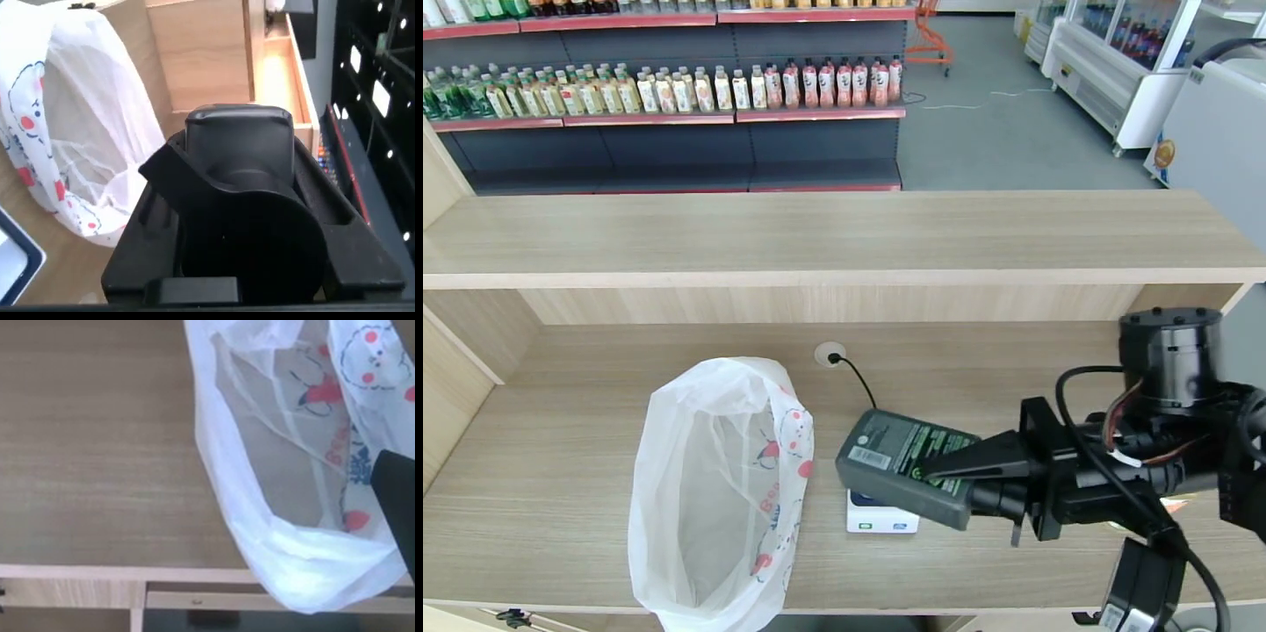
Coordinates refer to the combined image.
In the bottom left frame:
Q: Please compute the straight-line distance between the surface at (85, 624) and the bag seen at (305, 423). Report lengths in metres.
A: 0.657 m
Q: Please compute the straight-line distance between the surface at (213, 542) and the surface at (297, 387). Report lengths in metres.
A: 0.219 m
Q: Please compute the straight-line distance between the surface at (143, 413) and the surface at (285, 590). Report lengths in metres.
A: 0.241 m
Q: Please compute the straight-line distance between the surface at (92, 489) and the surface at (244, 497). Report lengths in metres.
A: 0.163 m
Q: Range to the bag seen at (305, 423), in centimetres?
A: 56.5 cm
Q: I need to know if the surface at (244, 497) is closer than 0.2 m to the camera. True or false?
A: False
